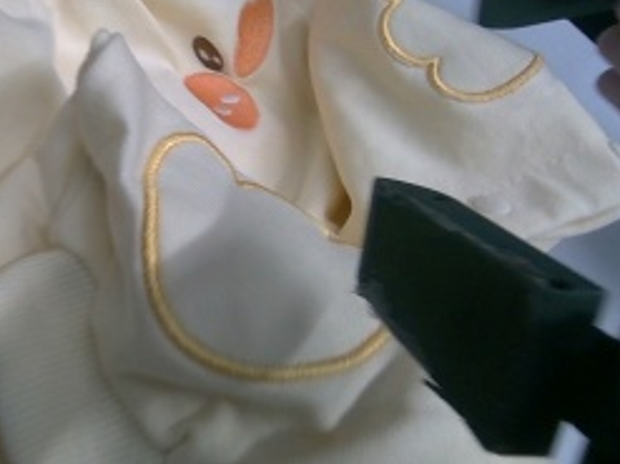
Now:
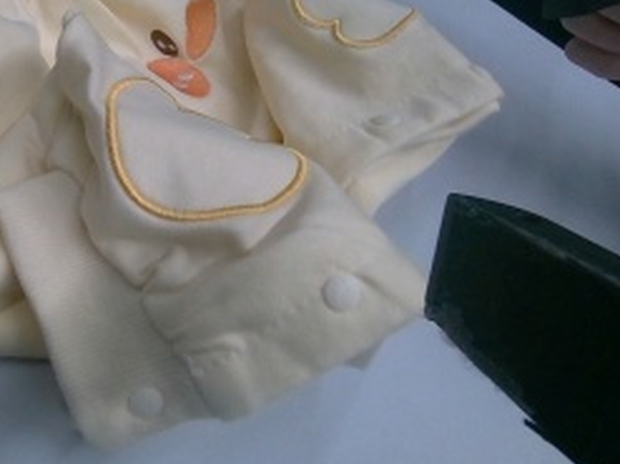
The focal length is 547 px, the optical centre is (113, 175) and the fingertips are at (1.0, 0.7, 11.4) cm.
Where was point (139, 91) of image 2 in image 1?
[186, 157]
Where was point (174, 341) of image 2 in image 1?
out of view
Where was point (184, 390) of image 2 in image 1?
out of view
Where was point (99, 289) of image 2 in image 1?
[105, 439]
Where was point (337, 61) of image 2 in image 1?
[431, 113]
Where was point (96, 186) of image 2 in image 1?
[118, 295]
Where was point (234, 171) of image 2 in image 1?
[310, 301]
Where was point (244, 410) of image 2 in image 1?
out of view
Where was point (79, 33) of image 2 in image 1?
[114, 70]
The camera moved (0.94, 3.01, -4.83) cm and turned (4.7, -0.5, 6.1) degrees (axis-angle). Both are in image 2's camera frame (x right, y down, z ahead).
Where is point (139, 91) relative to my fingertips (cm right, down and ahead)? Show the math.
In image 1: (186, 157)
Lens distortion: small
Corrected for the turn = (186, 157) rotated by (-4.7, 0.5, -6.1) degrees = (191, 194)
Disparity in y = 194 − 91 = 103 px
Pixels from centre = 194 − 175 = 19 px
Depth = (focal length × move down − pixels from centre × move ahead) / disparity = (547 × 3.01 − 19 × (-4.83)) / 103 = (1646.47 − (-91.77)) / 103 = 1738.24 / 103 = 16.9 cm
Right of the camera = (x − centre x) × depth / focal length = (139 − 113) × 16.9 / 547 = 0.8 cm
Down from the camera = (y − centre y) × depth / focal length = (91 − 175) × 16.9 / 547 = -2.6 cm
From the fingertips = (right, down, depth) − fingertips = (0.8, -2.6, 16.9) − (1.0, 0.7, 11.4) = (-0.2, -3.3, 5.5) cm
Between the fingers? no
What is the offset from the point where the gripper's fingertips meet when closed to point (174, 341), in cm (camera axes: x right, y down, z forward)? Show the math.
In image 1: out of view, so can't triangulate
Estimated depth ≈ 14.1 cm
Right of the camera = (x − centre x) × depth / focal length = (174 − 113) × 14.1 / 547 = 1.6 cm
Down from the camera = (y − centre y) × depth / focal length = (341 − 175) × 14.1 / 547 = 4.3 cm
From the fingertips = (right, down, depth) − fingertips = (1.6, 4.3, 14.1) − (1.0, 0.7, 11.4) = (0.6, 3.6, 2.7) cm
Between the fingers? no
